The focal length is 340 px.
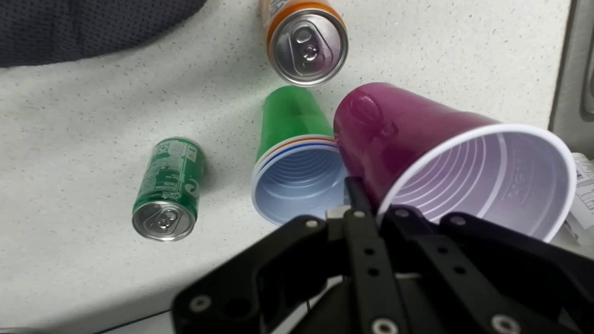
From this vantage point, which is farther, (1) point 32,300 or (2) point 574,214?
(1) point 32,300

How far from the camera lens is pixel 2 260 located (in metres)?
0.473

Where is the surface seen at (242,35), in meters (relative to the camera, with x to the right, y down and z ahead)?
(-0.053, -0.123, 0.318)

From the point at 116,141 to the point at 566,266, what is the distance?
0.398 meters

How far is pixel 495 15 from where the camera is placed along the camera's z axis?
334 mm

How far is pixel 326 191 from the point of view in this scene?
310 millimetres

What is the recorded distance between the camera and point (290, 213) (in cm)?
30.2

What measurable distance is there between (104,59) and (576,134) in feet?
1.862

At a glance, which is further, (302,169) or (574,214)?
(574,214)

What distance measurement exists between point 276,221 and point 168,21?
181 mm

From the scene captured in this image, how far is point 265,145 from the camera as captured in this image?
27.9 cm

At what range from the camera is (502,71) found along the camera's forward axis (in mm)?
376

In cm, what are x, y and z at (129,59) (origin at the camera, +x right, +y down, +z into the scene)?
(-16.0, -10.1, 32.1)

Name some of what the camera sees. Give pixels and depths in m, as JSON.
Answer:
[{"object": "cup", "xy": [399, 125], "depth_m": 0.150}]

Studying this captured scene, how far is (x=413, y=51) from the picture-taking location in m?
0.348

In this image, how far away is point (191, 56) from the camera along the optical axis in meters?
0.324

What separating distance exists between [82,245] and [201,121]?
0.274 metres
